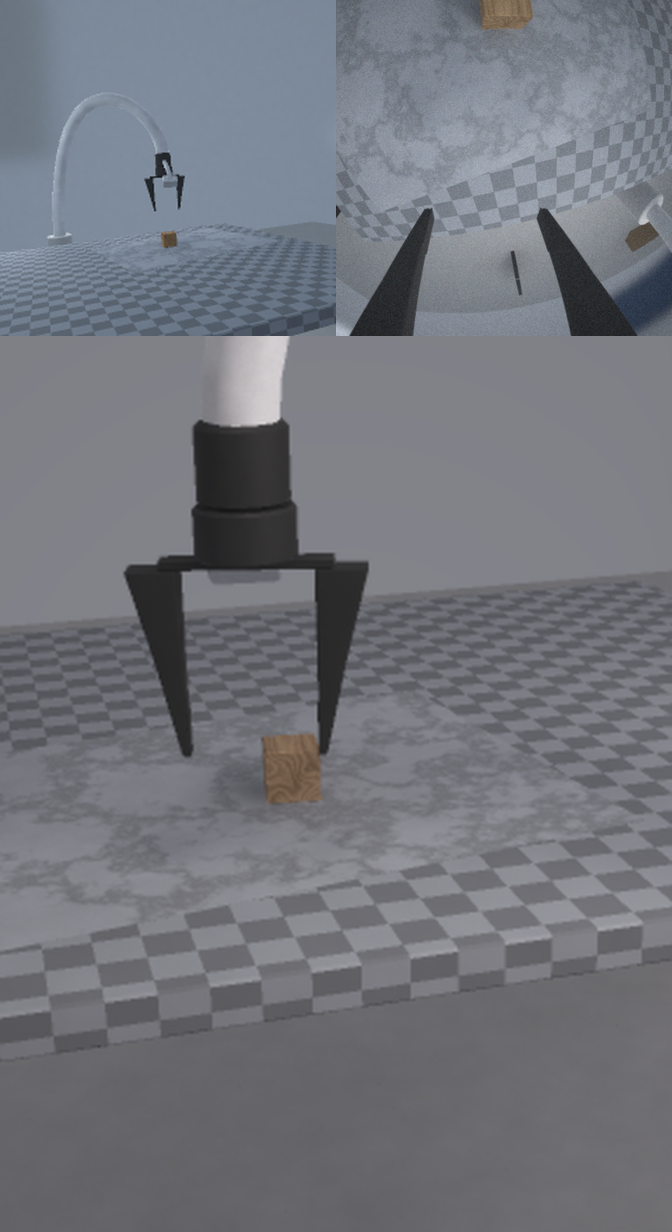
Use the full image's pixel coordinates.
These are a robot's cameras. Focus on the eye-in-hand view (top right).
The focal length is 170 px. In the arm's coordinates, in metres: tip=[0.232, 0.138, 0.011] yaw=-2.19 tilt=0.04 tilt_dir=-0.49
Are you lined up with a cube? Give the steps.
Cube: pixel (504, 11)
Going straight down, the gripper lands at: (482, 160)
Offset right in the picture: about 0.010 m
Offset up in the picture: about 0.150 m
Picture right, in the arm's axes = (cos(yaw), sin(yaw)) = (cos(-2.19), sin(-2.19)) = (-0.580, -0.814)
Picture up, in the arm's axes = (-sin(yaw), cos(yaw)) = (0.814, -0.580)
Move = offset right * picture right + offset up * picture up = 0.010 * (-0.580, -0.814) + 0.150 * (0.814, -0.580) = (0.116, -0.095) m
New position = tip + move = (0.232, 0.138) + (0.116, -0.095) = (0.348, 0.043) m
Distance to move = sqrt(0.116^2 + (-0.095)^2) = 0.150 m
Lined up (within 0.02 m)? 0.150 >= 0.02, so no
